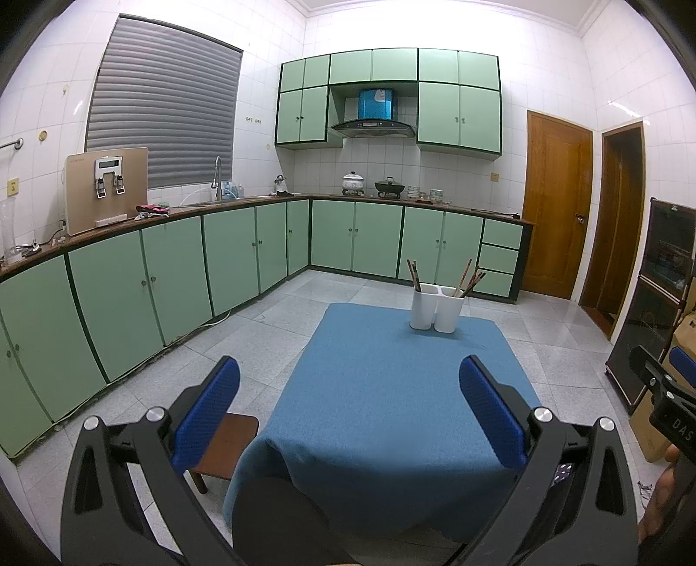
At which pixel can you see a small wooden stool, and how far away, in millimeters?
(226, 449), 606 millimeters

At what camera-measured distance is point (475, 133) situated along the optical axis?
192.1cm

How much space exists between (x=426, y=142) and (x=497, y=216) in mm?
920

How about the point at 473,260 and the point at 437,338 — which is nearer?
the point at 437,338

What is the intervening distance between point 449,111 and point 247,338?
8.111 feet

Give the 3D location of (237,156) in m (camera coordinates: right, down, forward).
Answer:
(-1.074, -1.224, 2.182)

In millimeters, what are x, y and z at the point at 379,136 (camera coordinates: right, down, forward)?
(333, -1649, 2621)

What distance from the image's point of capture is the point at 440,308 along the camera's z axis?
0.748 m

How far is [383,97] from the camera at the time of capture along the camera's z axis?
2.211 meters

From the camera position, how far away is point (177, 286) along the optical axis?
1.309m

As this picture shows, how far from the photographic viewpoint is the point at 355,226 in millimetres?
2540

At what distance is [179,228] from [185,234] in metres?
0.067

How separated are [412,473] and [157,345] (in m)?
1.459

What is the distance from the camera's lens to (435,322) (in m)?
0.776

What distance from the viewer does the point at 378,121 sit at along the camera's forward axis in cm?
217.1

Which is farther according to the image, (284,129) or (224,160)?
(284,129)

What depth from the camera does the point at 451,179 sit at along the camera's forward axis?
253.9cm

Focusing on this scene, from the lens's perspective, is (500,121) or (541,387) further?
(500,121)
